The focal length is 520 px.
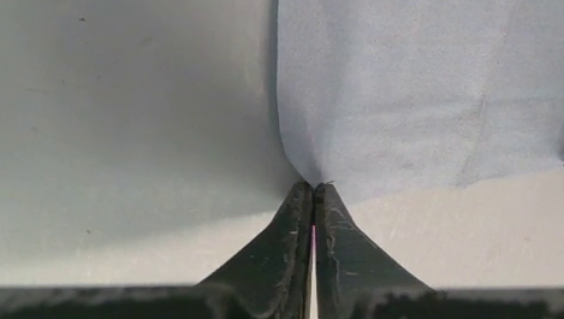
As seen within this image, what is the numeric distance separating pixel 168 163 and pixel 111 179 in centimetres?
1.4

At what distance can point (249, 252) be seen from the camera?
9.6cm

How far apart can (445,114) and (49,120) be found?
110mm

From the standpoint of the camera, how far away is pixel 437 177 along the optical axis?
0.172 metres

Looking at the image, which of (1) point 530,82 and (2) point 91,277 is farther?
(1) point 530,82

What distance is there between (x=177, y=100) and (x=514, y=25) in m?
0.101

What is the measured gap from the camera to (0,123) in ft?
0.372

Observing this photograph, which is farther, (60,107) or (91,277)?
(91,277)

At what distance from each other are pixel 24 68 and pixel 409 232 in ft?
0.426

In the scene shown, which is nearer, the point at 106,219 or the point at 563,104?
the point at 106,219

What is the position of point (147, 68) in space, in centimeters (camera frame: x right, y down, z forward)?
(-3.0, -2.1, 11.8)

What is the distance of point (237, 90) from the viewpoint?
129 millimetres

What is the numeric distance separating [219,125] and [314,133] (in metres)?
0.027

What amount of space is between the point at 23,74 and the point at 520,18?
5.23 inches

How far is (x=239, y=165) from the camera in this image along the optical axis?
14.1 cm

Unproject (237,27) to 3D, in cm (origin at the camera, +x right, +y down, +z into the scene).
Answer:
(-1.0, -3.1, 12.0)

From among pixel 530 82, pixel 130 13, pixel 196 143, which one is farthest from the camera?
pixel 530 82

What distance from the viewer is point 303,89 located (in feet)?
0.444

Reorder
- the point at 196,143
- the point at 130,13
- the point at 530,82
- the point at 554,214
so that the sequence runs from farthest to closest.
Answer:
1. the point at 554,214
2. the point at 530,82
3. the point at 196,143
4. the point at 130,13

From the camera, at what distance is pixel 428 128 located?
6.23 inches

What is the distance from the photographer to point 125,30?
4.42 inches

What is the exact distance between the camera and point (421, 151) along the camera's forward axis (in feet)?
0.532

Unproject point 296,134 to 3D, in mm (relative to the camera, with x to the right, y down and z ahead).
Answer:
(4, -7, 142)
